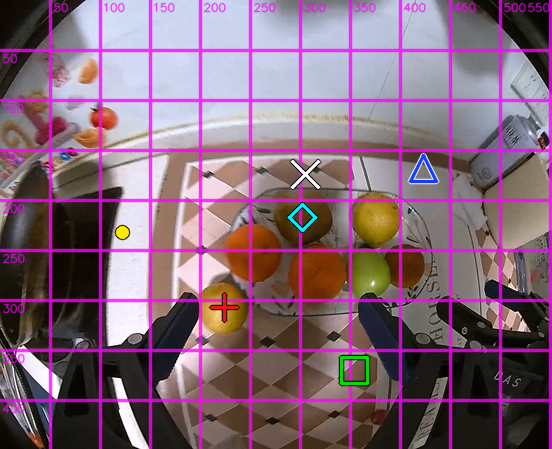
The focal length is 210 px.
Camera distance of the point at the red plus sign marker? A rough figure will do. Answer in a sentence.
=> In camera coordinates, the point at the red plus sign marker has a depth of 202 mm.
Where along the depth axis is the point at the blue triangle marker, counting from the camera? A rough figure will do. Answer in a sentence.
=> The distance from the camera to the point at the blue triangle marker is 326 mm.
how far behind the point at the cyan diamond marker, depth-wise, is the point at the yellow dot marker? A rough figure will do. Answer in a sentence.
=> The point at the yellow dot marker is more remote from the camera than the point at the cyan diamond marker by 60 mm.
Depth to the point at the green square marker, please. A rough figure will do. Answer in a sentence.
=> The z-distance from the camera to the point at the green square marker is 223 mm.
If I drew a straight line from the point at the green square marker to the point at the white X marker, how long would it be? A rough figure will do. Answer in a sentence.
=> The Euclidean distance from the point at the green square marker to the point at the white X marker measures 289 mm.
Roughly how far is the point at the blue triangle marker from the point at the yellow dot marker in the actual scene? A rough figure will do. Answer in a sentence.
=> In the real scene, the point at the blue triangle marker and the point at the yellow dot marker are separated by 553 mm, point to point.
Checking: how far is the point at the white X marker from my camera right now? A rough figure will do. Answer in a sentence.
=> The image puts the point at the white X marker at a depth of 311 mm.
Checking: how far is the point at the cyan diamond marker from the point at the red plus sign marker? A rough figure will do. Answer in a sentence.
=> The vector from the point at the cyan diamond marker to the point at the red plus sign marker has a length of 123 mm.
